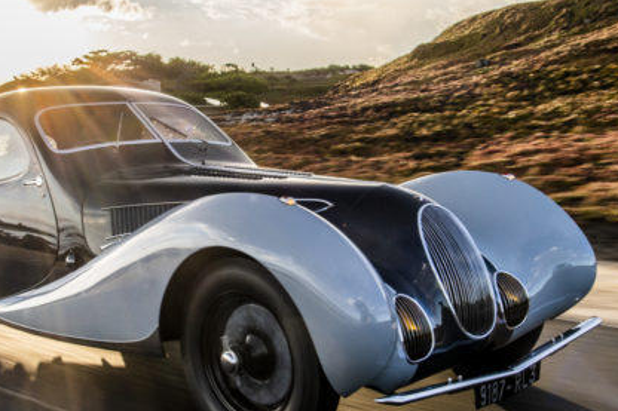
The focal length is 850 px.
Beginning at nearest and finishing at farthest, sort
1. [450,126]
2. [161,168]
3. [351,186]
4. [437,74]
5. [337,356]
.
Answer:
[337,356] → [351,186] → [161,168] → [450,126] → [437,74]

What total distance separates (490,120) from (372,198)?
21.4 metres

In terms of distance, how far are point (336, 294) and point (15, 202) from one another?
2581mm

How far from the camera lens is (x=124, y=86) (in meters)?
5.42

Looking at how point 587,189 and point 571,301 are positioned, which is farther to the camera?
point 587,189

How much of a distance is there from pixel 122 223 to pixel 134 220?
70 mm

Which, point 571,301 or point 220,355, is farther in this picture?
point 571,301

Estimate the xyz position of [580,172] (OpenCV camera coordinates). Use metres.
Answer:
(4.50, -0.54, 14.10)

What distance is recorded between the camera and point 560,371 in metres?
4.65

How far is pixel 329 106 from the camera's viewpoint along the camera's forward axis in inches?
1515

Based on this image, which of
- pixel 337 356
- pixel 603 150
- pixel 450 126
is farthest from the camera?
pixel 450 126

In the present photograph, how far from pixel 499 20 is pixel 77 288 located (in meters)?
60.4

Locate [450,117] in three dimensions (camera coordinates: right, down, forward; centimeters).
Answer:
(437, -270, 2611)

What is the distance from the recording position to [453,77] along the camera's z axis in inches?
1615

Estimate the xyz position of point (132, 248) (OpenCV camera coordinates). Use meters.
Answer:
(-0.79, 0.19, 3.79)

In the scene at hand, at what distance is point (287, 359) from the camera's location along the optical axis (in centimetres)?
338

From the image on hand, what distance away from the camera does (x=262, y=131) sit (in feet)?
96.3

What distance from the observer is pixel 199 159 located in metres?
4.97

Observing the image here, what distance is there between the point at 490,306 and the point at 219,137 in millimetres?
2433

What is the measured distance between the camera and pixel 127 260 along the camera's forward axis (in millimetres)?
3783

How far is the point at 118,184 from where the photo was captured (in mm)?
4477

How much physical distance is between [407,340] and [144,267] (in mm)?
1241

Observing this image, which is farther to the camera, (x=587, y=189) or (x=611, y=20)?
(x=611, y=20)
